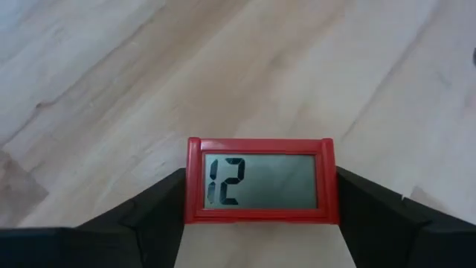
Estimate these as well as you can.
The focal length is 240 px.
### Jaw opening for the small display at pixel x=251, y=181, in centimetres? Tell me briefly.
The small display at pixel x=251, y=181: about 2.2 centimetres.

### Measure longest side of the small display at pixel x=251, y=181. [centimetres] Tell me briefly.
Best guess, 4.6 centimetres.

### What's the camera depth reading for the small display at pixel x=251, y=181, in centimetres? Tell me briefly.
Depth: 10.0 centimetres.

